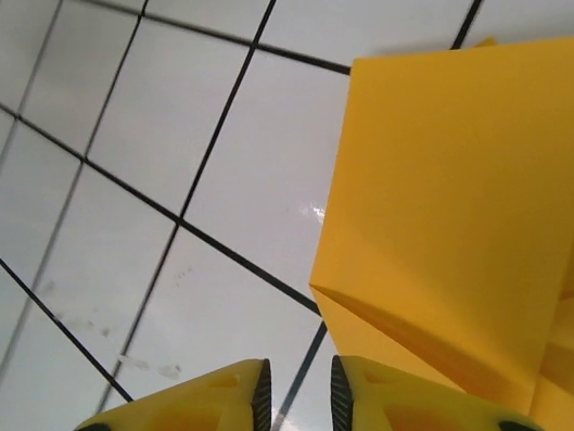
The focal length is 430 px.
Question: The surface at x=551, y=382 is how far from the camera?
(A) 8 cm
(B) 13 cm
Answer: B

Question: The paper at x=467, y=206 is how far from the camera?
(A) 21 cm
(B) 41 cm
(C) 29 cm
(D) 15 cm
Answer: D

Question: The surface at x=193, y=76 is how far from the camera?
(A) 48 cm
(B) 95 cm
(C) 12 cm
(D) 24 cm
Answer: D

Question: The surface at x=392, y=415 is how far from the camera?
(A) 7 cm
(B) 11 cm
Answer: A

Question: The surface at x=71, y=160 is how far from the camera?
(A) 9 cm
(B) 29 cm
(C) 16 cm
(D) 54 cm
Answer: B

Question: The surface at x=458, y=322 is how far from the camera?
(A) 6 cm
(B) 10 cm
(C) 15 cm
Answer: C

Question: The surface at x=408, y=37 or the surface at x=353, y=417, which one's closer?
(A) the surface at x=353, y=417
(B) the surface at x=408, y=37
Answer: A

